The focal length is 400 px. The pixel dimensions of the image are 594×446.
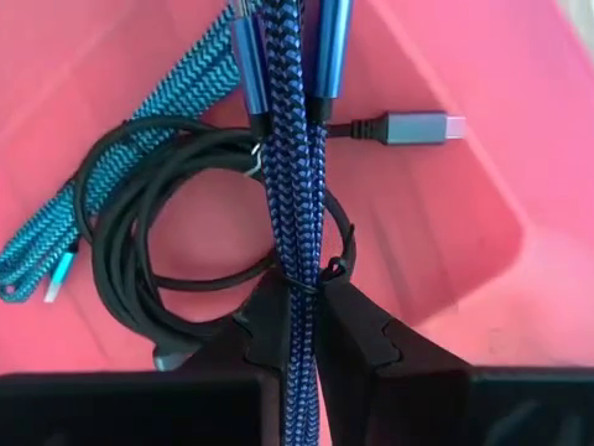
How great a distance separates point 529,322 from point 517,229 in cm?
4.3

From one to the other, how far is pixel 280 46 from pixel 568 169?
0.131m

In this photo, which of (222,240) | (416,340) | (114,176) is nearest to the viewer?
(416,340)

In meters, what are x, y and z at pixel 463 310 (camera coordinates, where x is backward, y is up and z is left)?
(-0.174, -0.036, -0.069)

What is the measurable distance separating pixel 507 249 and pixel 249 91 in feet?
0.426

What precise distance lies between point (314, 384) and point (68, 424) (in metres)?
0.074

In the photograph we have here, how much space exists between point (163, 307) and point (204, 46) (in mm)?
96

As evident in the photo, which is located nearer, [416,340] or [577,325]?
[416,340]

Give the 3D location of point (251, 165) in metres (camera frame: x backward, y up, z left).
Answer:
(-0.139, 0.020, 0.016)

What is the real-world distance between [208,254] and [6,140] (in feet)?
0.308

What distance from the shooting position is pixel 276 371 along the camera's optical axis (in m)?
0.057

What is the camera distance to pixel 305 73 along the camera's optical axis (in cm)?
8.6

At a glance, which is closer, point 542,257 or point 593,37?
point 593,37

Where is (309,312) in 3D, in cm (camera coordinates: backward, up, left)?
(-9.4, -2.1, -0.3)

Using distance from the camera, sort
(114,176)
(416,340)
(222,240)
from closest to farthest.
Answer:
(416,340)
(114,176)
(222,240)

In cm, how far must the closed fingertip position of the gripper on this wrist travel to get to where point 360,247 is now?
6.0

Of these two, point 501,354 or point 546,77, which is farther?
point 501,354

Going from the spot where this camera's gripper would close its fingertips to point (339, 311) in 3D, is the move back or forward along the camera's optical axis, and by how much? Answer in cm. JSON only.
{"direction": "back", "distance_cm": 3.1}

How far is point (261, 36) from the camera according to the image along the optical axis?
0.266 ft

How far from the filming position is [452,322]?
0.175 metres

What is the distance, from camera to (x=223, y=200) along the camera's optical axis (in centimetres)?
15.8

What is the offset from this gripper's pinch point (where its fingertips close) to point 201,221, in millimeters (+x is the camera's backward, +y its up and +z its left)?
(-51, 18, 42)

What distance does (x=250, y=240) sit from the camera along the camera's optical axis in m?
0.163

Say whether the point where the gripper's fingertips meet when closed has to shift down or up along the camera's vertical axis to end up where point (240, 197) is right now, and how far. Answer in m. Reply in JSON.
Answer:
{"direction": "up", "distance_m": 0.028}

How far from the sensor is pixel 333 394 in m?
0.081

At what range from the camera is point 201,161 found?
0.448ft

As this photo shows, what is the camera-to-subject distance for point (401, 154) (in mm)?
154
